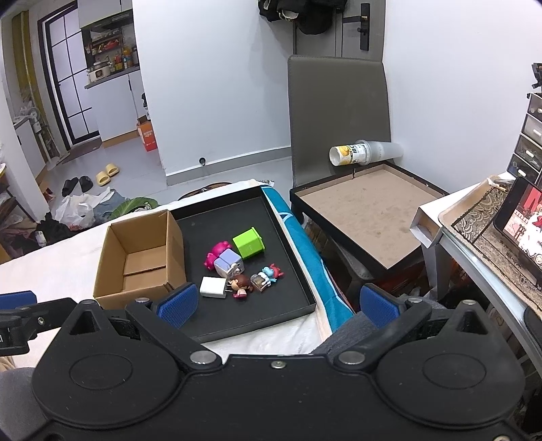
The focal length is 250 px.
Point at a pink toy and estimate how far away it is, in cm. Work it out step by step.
Location: (213, 255)
Edges: (206, 267), (227, 240)
Apparent size = sqrt((227 - 206)^2 + (267 - 240)^2) = 34 px
Real size ≈ 7.0 cm
Distance from the camera = focal length * real size / apparent size = 250 * 7.0 / 34 = 51.5 cm
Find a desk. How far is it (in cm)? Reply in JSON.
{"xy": [480, 237], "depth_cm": 22.1}
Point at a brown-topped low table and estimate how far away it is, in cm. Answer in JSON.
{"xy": [369, 210], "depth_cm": 65.4}
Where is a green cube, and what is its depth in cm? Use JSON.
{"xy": [248, 243], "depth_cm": 49.3}
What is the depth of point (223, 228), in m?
0.591
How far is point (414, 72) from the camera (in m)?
0.633
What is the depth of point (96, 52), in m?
1.795
